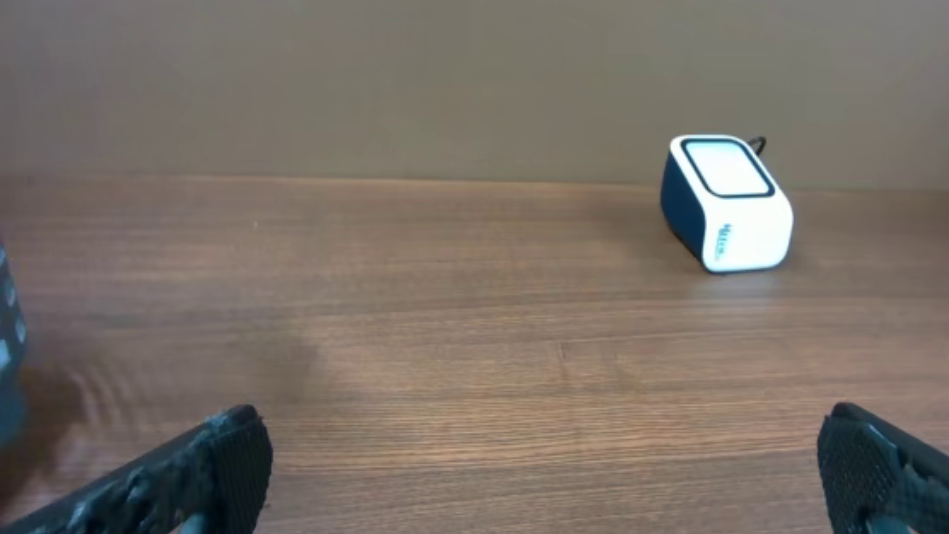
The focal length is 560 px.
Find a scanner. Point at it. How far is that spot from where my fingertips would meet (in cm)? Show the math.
Where the fingertips would meet: pixel (543, 435), depth ≈ 9.5 cm
Scanner: pixel (727, 202), depth ≈ 47.6 cm
Forward = object depth - fingertip depth = 47.6 - 9.5 = 38.1 cm
Right of the fingertips ≈ 15.5 cm
Down from the fingertips ≈ -6.5 cm
Total distance = √(forward² + right² + down²) = √(38.1² + 15.5² + (-6.5)²) = 41.6 cm
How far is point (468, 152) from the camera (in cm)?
60.8
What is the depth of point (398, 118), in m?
0.577
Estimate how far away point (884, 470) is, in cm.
7.7
